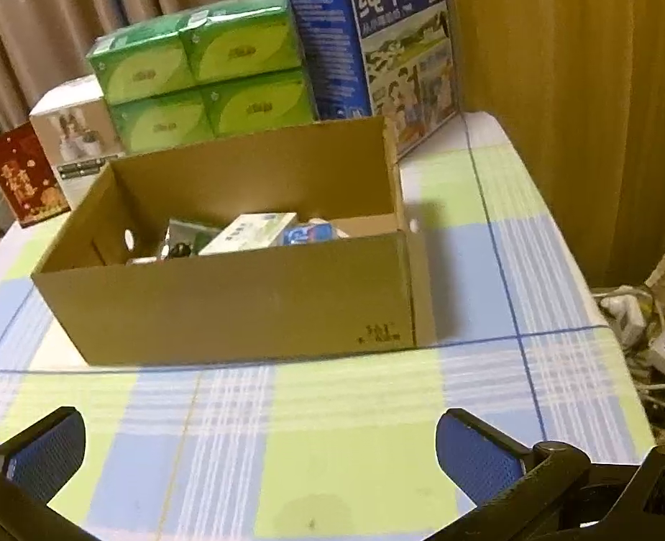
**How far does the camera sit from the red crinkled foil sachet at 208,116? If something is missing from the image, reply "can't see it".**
can't see it

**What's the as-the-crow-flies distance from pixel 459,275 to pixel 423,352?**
11.1 centimeters.

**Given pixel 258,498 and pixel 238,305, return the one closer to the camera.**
Pixel 258,498.

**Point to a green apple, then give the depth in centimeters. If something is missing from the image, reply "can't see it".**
can't see it

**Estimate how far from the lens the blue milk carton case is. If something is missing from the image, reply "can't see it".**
63.5 centimeters.

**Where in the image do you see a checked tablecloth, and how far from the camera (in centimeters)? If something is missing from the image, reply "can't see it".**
335,477, 40.2 centimeters

